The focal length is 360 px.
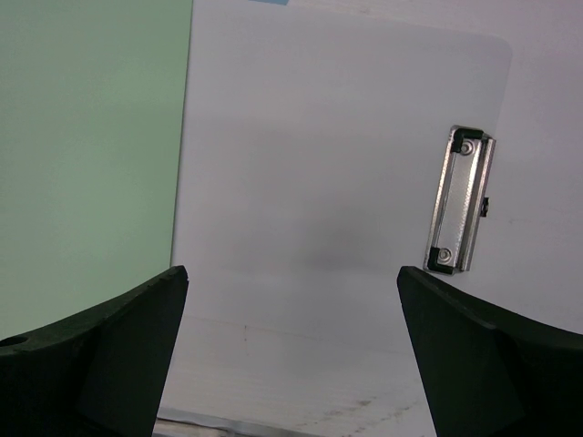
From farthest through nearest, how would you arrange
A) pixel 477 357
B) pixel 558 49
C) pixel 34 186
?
pixel 34 186, pixel 558 49, pixel 477 357

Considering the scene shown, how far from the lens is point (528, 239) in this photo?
0.782ft

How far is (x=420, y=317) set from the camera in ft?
0.411

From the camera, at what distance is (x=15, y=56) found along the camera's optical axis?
0.243m

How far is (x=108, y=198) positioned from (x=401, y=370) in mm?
237

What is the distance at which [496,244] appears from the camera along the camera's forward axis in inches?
9.43

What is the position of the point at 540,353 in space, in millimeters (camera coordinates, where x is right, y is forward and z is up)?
(44, 64, -24)

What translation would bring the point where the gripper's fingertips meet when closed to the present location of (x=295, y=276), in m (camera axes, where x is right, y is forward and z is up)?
(0.002, 0.099, -0.015)

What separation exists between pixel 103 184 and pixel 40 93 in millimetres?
76

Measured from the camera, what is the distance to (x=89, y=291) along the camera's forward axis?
25.5cm

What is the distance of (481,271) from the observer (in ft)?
0.792

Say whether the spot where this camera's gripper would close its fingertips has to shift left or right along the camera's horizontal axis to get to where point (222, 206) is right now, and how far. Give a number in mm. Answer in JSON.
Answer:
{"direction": "left", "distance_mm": 48}

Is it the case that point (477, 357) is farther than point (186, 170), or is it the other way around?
point (186, 170)

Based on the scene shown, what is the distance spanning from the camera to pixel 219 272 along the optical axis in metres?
0.249

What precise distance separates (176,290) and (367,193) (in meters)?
0.147

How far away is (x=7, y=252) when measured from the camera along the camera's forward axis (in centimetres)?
25.5

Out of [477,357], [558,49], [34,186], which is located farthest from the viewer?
[34,186]

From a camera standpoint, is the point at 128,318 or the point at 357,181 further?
the point at 357,181

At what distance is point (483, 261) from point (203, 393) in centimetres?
21.7

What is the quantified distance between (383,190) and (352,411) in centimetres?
15.8

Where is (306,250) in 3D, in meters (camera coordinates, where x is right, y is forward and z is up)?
(0.007, 0.245, -0.020)

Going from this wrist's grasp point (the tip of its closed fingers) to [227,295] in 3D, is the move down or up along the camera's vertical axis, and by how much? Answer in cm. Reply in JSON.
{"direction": "down", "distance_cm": 2.9}

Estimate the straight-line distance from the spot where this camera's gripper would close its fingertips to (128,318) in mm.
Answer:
67

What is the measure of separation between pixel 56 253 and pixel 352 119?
0.228m

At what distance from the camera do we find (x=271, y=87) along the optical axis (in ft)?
0.780

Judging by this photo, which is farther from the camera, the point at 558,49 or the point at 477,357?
the point at 558,49

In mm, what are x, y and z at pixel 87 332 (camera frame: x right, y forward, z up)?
(-48, 82, -26)
